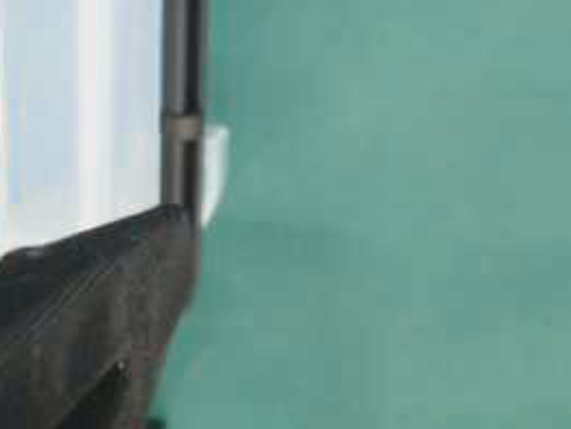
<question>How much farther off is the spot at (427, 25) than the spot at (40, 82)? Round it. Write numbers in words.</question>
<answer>fifteen centimetres</answer>
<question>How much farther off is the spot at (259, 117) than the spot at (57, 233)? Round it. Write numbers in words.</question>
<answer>sixteen centimetres</answer>
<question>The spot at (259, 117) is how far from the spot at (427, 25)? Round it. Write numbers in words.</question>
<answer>six centimetres</answer>
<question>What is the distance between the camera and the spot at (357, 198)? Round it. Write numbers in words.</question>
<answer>forty-two centimetres</answer>
